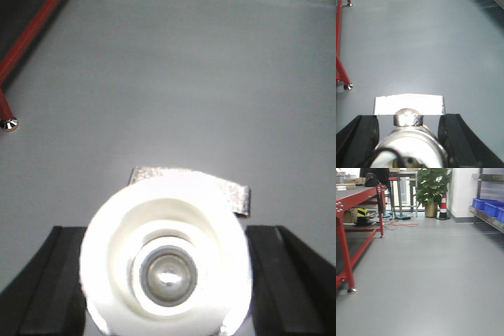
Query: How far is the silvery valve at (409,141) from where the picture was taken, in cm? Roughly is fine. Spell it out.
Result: eleven centimetres
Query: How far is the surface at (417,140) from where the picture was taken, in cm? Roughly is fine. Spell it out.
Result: eleven centimetres
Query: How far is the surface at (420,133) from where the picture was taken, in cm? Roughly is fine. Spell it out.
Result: twelve centimetres
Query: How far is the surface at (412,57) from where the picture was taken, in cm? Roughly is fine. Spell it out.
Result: one hundred sixty-one centimetres
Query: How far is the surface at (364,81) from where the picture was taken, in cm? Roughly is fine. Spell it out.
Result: one hundred forty-two centimetres
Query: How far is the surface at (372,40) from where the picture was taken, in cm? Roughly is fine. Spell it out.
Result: one hundred seventy centimetres
